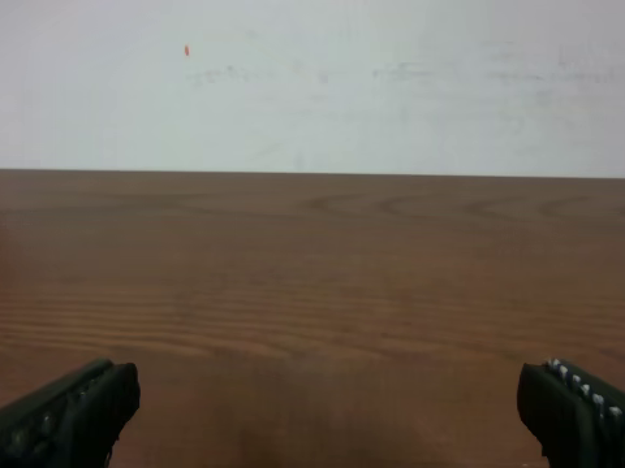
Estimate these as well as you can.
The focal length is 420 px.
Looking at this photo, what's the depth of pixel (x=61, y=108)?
24.7 inches
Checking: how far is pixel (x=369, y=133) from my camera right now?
23.8 inches
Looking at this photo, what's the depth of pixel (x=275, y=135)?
24.3 inches
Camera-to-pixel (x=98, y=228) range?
20.0 inches
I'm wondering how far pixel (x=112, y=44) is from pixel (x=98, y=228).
10.0 inches
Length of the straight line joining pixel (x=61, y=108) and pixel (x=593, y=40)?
28.9 inches
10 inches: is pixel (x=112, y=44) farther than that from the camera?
Yes
